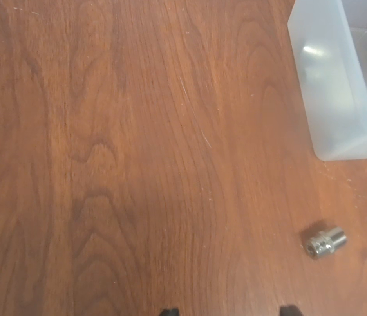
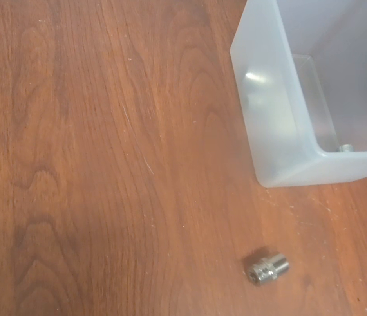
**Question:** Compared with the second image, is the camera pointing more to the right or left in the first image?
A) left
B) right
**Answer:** A)

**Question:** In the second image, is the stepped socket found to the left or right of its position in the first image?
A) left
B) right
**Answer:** A)

